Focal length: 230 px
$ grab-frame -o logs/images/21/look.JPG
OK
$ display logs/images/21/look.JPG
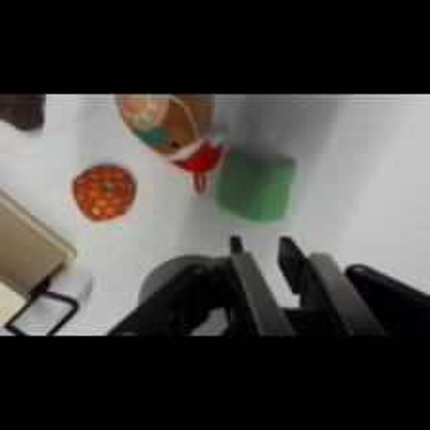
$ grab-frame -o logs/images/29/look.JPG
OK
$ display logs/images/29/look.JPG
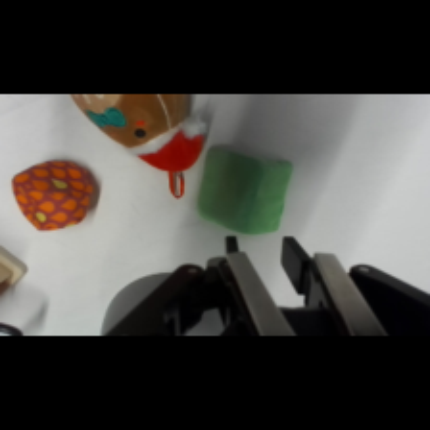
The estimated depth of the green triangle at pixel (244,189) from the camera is 230 mm.
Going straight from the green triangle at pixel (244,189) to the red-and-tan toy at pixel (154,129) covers 99 mm.
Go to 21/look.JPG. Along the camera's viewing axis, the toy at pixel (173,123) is 226 mm out.
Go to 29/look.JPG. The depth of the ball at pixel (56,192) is 213 mm.
